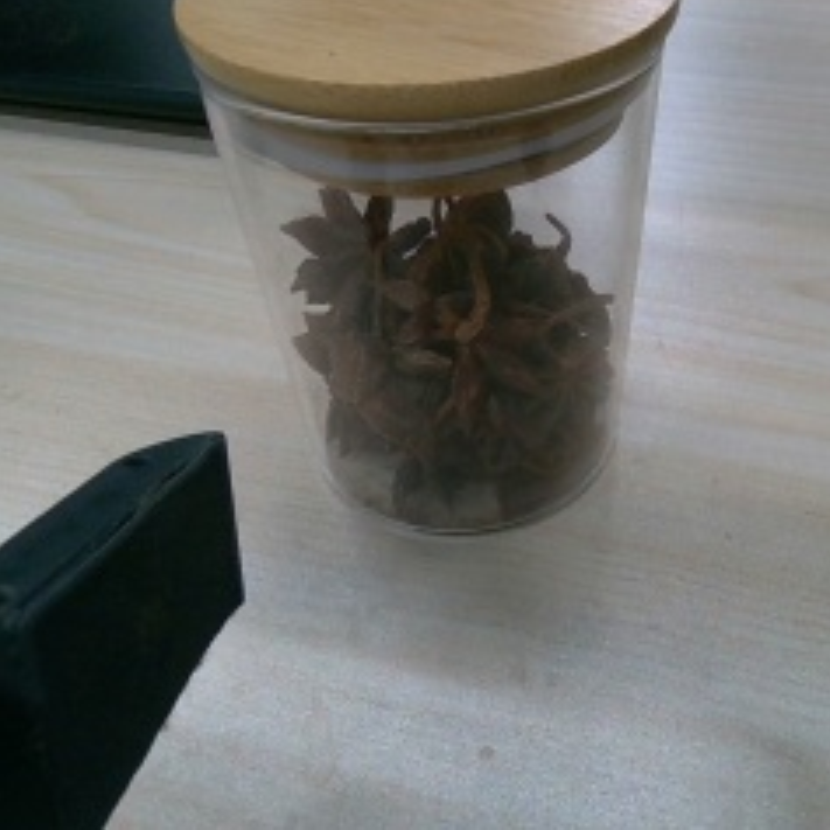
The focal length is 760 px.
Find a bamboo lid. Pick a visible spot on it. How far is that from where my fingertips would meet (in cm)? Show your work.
Where the fingertips would meet: pixel (570, 454), depth ≈ 11.2 cm
Bamboo lid: pixel (348, 54), depth ≈ 8.7 cm
Ahead = object depth - fingertip depth = 8.7 - 11.2 = -2.5 cm
Right of the fingertips ≈ -2.7 cm
Down from the fingertips ≈ -4.7 cm
Total distance = √(ahead² + right² + down²) = √((-2.5)² + (-2.7)² + (-4.7)²) = 6.0 cm
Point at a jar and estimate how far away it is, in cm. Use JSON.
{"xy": [432, 117], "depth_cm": 8.4}
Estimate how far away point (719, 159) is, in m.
0.24
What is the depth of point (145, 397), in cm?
17.0
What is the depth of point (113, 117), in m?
0.26
